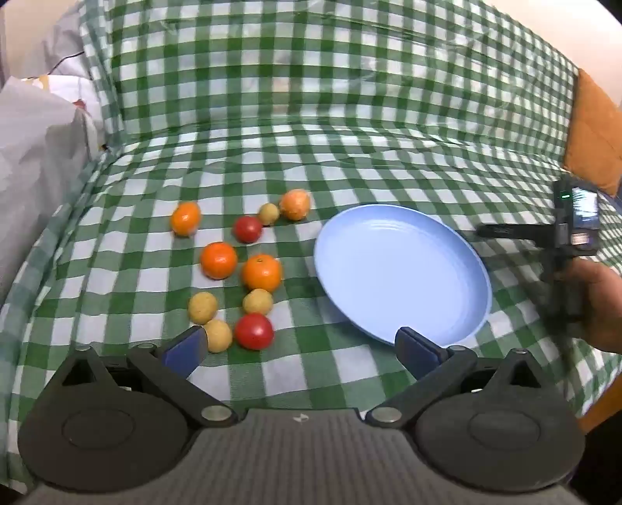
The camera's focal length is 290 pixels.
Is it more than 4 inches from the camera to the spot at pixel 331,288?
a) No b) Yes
b)
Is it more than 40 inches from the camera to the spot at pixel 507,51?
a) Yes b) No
b)
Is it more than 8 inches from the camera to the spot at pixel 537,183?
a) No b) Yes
b)
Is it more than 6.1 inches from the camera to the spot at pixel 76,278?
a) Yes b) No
a)
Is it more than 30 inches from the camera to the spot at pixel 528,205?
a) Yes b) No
b)
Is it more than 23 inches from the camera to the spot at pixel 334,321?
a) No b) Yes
a)
